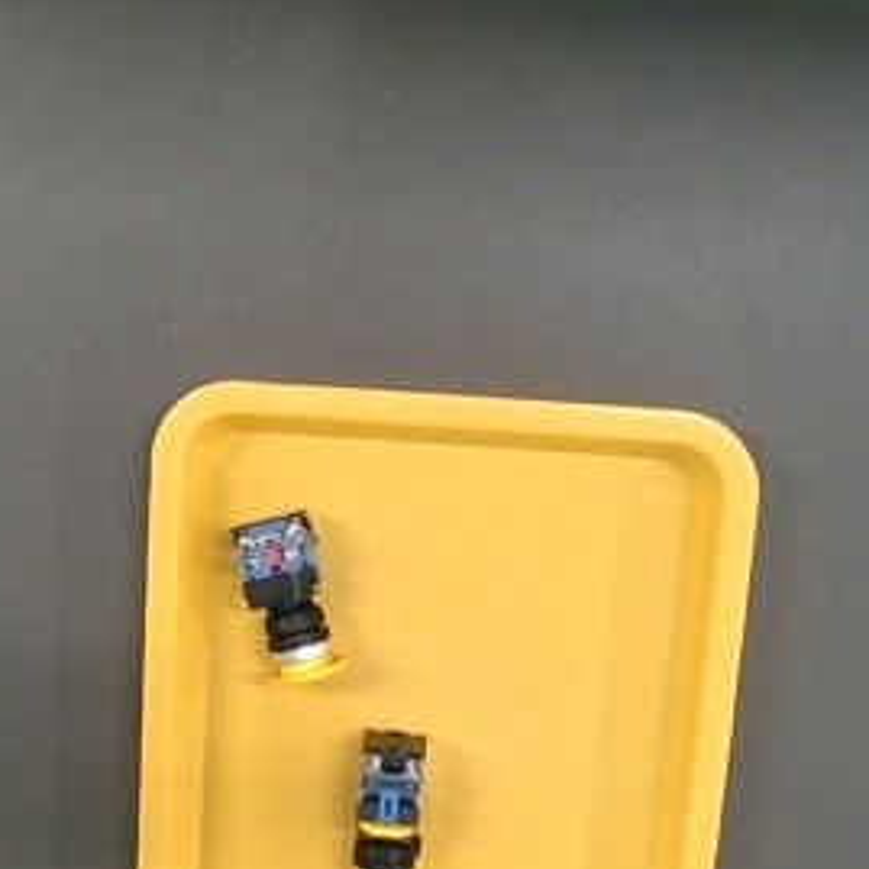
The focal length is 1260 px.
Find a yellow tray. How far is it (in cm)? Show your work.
Pixel: (534, 563)
Edges: (142, 729), (725, 767)
Apparent size = sqrt((725 - 142)^2 + (767 - 729)^2) = 584 px
Real size: about 26.8 cm
Depth = focal length * real size / apparent size = 1260 * 26.8 / 584 = 57.8 cm
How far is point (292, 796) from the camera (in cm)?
61.5
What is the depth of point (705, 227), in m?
0.55
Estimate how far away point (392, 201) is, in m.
0.56
